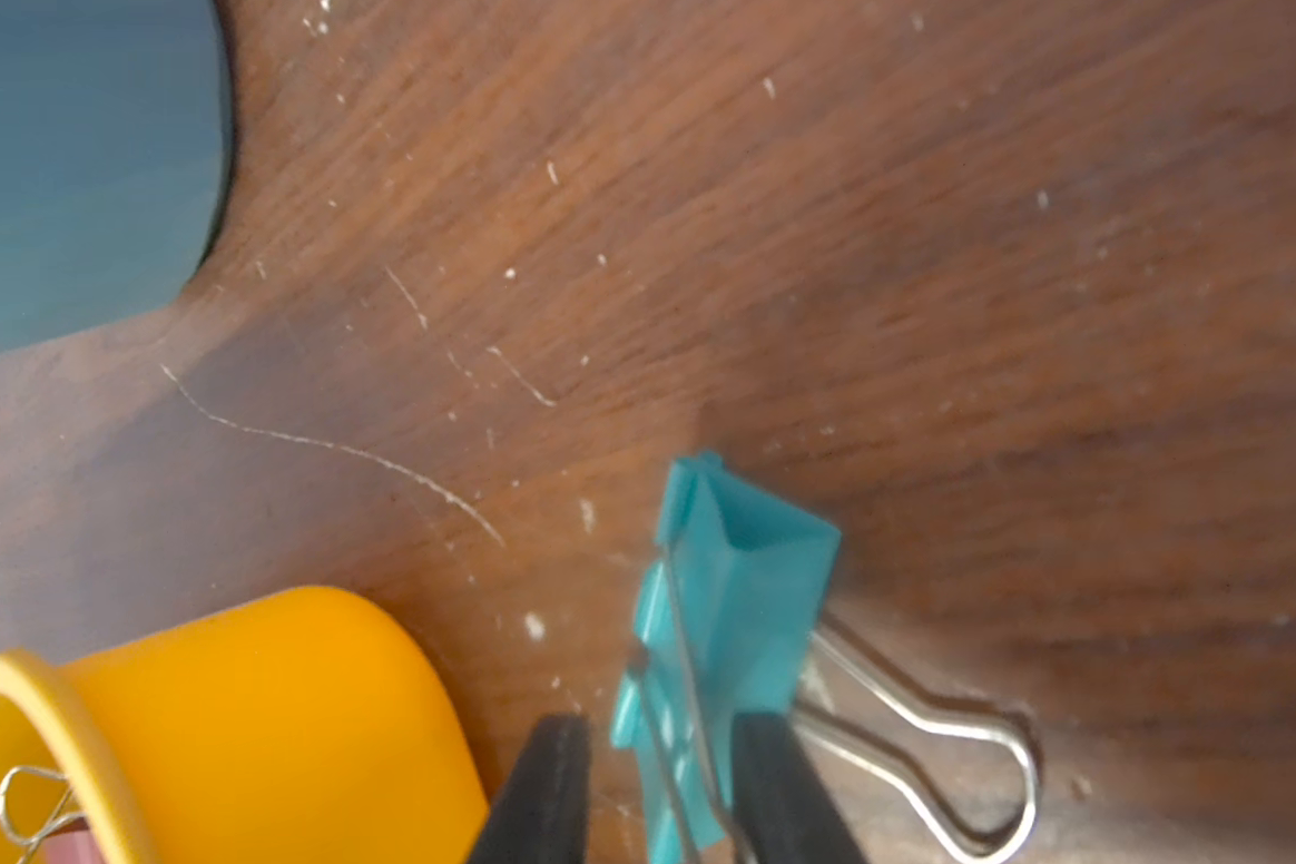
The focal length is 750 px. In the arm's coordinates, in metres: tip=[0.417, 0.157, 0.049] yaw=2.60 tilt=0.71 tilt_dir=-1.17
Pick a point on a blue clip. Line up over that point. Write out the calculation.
Blue clip: at (750, 553)
Going straight down, the gripper lands at: (669, 728)
Error right in the image ≈ 0.009 m
Error up in the image ≈ 0.023 m
Image right, in the arm's axes = (cos(yaw), sin(yaw)) = (cos(2.60), sin(2.60)) = (-0.857, 0.516)
Image up, in the arm's axes = (-sin(yaw), cos(yaw)) = (-0.516, -0.857)
Move = error right * image right + error up * image up = 0.009 * (-0.857, 0.516) + 0.023 * (-0.516, -0.857) = (-0.020, -0.015) m
New position = tip + move = (0.417, 0.157) + (-0.020, -0.015) = (0.397, 0.142) m
Distance to move = sqrt((-0.020)^2 + (-0.015)^2) = 0.025 m
Already lined up (within 0.02 m)? 0.025 >= 0.02, so no
